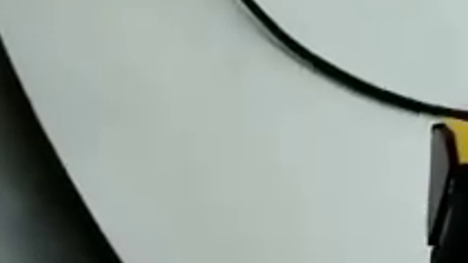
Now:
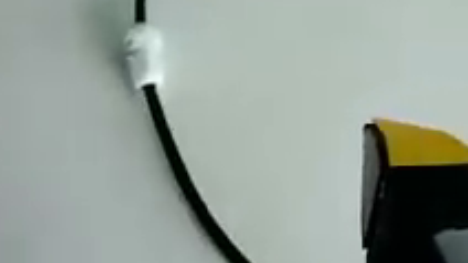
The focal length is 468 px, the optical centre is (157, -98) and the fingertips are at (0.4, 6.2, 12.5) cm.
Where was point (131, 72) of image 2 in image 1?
out of view
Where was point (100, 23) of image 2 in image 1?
out of view
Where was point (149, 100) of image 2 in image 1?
out of view
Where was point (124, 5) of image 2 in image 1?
out of view
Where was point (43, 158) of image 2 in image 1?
[153, 40]
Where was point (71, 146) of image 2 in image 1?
[174, 27]
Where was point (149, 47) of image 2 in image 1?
out of view
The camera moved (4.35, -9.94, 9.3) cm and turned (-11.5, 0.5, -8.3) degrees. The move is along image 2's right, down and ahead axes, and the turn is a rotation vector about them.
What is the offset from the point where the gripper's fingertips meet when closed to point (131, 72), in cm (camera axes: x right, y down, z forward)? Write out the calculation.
Same point in image 1: out of view, so can't triangulate
Depth by eye: about 21.8 cm
Right of the camera: about -1.3 cm
Down from the camera: about 8.3 cm
Offset = (right, down, depth) - fingertips = (-1.3, 8.3, 21.8) - (0.4, 6.2, 12.5) = (-1.7, 2.1, 9.3) cm
Between the fingers? no
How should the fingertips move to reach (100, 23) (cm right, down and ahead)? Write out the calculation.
Same point in image 1: out of view, so can't triangulate
Depth by eye: about 25.9 cm
Right of the camera: about -3.3 cm
Down from the camera: about 6.9 cm
Offset = (right, down, depth) - fingertips = (-3.3, 6.9, 25.9) - (0.4, 6.2, 12.5) = (-3.7, 0.7, 13.4) cm
Between the fingers? no
